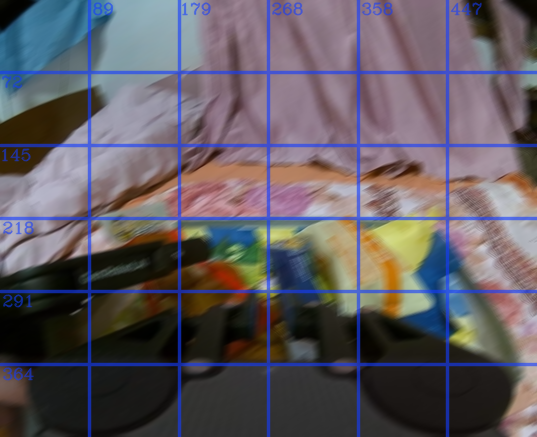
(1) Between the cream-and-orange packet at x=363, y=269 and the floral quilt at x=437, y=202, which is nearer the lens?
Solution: The cream-and-orange packet is closer to the camera.
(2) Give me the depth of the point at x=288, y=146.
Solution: 74.5 centimetres or so.
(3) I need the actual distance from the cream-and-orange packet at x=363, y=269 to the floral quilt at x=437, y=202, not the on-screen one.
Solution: It comes to 28.2 centimetres.
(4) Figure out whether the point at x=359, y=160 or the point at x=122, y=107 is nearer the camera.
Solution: Closer: the point at x=359, y=160
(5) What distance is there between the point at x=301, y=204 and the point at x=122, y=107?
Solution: About 104.0 centimetres, straight-line.
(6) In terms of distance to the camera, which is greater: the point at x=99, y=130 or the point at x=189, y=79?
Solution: Farther: the point at x=189, y=79
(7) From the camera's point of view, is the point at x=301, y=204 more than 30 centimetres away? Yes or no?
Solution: Yes
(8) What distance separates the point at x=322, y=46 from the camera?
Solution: Around 56.4 centimetres.
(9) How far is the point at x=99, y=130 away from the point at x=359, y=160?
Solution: 98.1 centimetres
